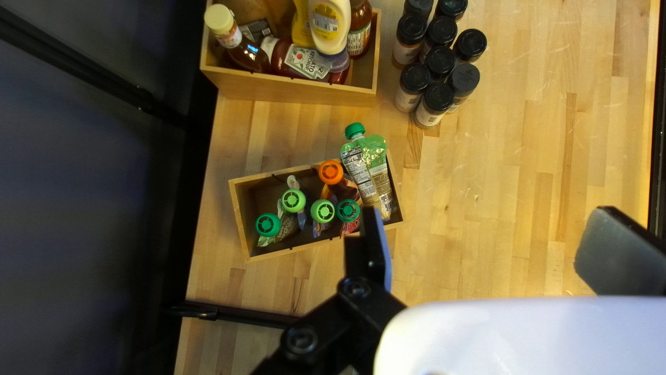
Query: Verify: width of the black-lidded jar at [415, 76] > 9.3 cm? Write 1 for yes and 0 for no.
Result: 0
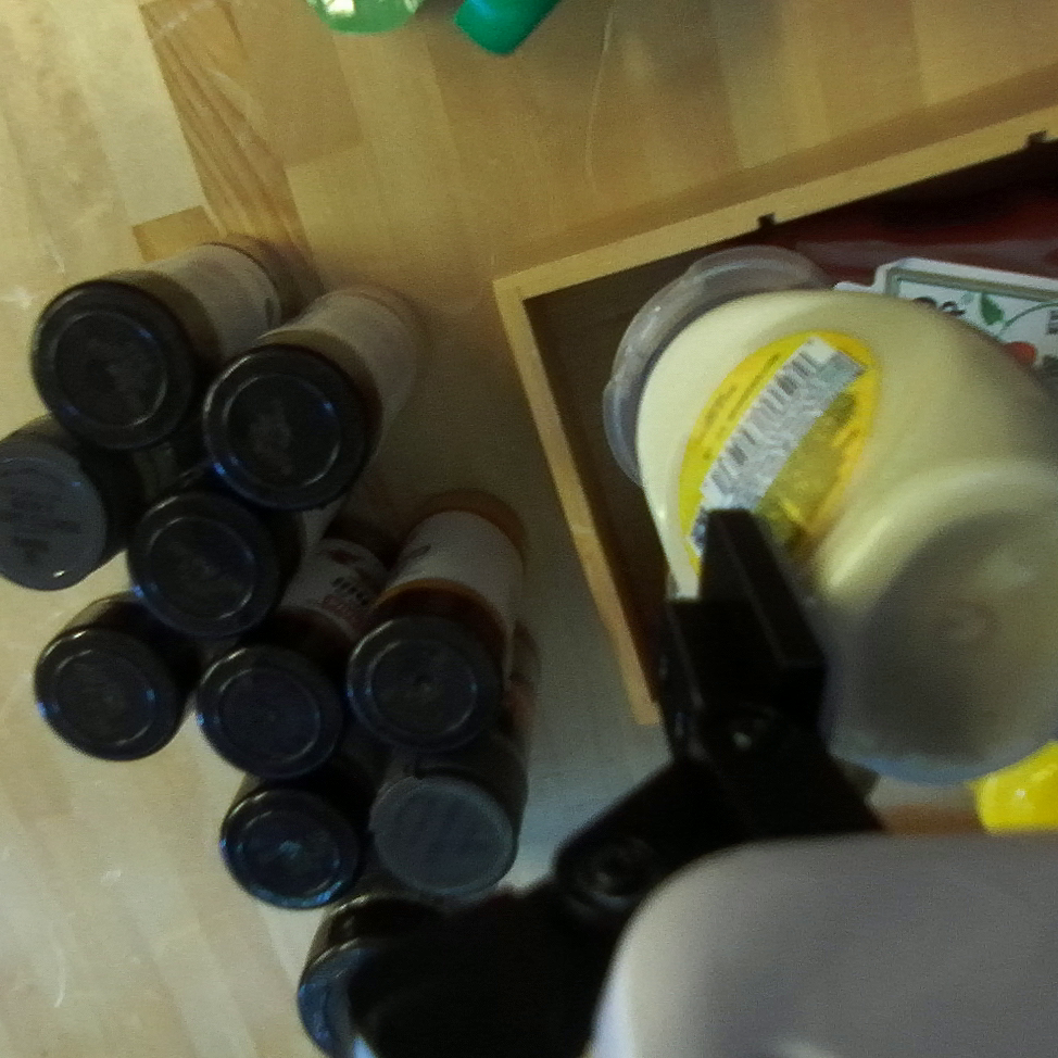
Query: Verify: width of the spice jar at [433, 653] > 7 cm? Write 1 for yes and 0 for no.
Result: 0
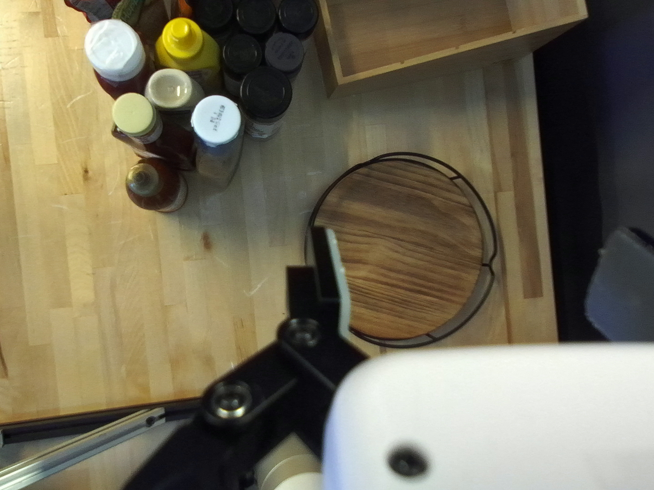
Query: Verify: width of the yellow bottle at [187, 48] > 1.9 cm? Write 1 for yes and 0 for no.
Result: 1
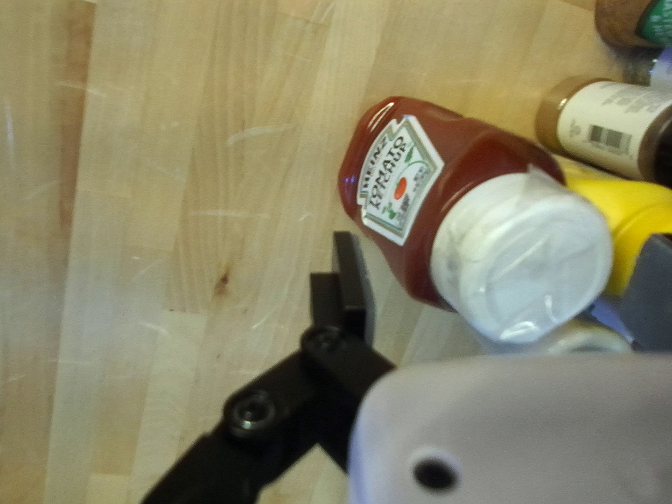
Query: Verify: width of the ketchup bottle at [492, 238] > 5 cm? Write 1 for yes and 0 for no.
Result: 1
